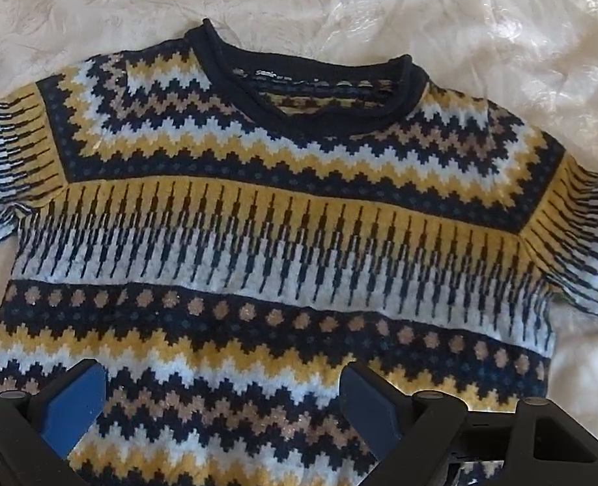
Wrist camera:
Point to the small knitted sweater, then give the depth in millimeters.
(262, 240), 328 mm
